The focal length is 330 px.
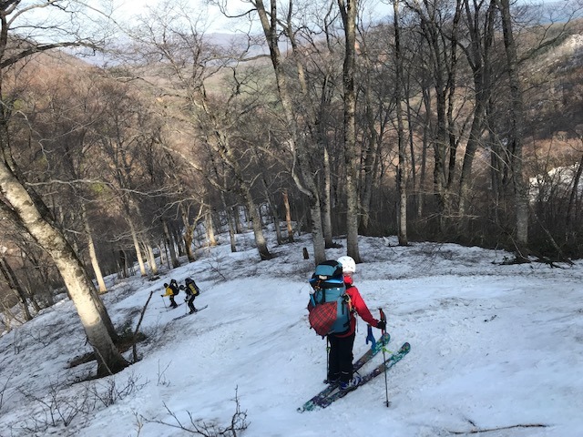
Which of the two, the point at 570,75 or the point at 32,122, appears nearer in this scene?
the point at 32,122

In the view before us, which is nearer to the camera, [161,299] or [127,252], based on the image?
[161,299]

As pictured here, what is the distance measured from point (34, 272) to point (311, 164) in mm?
25303

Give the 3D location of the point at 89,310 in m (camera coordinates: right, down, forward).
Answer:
(-4.16, 1.91, 6.88)

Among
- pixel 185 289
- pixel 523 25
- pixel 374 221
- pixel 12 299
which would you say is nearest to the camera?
pixel 185 289

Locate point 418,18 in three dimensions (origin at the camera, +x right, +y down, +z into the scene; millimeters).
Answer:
(6261, -9852, 16453)

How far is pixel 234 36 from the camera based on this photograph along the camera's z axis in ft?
44.8

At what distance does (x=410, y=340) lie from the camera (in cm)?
512

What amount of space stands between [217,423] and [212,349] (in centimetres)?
344

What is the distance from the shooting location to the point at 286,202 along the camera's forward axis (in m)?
26.7

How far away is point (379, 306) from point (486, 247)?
31.3 feet

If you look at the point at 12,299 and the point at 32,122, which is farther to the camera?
the point at 12,299

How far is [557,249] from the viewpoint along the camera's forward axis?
33.9ft

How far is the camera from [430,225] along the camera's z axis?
18734 mm

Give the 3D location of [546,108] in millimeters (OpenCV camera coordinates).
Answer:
(36121, -15573, 47375)

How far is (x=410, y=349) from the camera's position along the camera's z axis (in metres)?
4.89

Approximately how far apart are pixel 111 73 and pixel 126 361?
1078 cm

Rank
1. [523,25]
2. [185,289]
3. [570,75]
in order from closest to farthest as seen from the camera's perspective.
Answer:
[185,289]
[523,25]
[570,75]

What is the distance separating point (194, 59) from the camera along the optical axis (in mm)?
15039

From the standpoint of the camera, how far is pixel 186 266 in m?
21.4

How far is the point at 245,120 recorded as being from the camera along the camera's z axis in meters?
19.3

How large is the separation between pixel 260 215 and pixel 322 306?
41.9 metres

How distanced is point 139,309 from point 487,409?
13.8m
